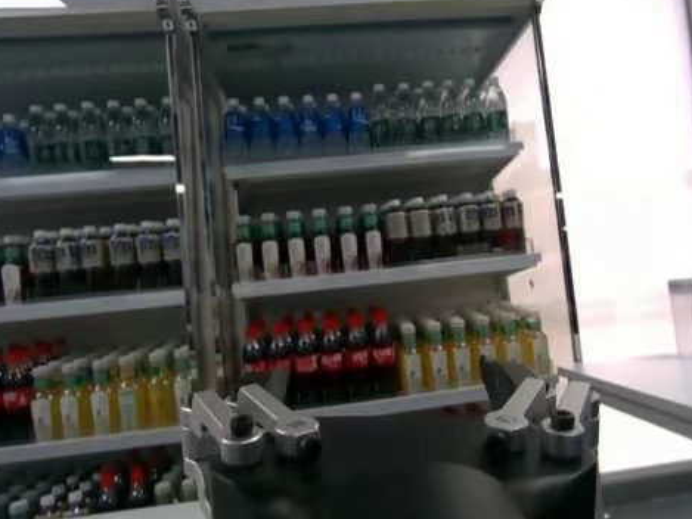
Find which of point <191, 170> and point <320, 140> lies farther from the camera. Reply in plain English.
The more distant is point <320, 140>.
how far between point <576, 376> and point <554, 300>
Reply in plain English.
My estimate is 0.5 meters.
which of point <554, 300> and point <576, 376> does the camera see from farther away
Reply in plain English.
Point <554, 300> is farther.
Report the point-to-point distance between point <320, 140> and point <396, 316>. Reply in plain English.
Around 0.6 meters.
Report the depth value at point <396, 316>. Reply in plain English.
Approximately 1.7 meters.
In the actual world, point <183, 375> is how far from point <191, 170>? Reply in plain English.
Estimated: 0.5 meters.
